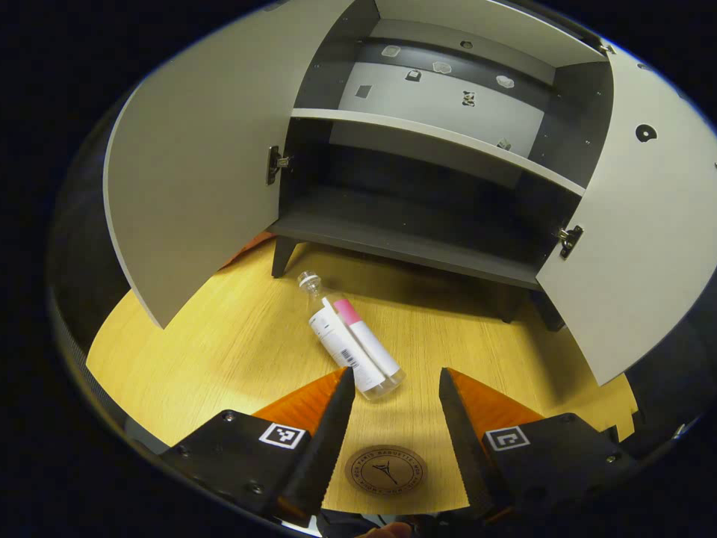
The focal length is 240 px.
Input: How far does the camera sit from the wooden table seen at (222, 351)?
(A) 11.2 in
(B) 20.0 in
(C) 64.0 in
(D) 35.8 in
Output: A
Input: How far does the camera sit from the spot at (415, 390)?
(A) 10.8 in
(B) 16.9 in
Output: A
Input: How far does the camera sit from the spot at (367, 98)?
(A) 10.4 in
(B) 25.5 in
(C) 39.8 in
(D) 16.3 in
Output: D
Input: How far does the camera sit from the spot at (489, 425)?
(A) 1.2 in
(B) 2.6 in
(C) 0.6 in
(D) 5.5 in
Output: B
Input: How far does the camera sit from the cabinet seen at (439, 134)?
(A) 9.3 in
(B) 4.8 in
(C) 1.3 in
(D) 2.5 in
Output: A
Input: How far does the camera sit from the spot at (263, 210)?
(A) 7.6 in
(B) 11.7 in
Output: B
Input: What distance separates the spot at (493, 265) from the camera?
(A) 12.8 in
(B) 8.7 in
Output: A
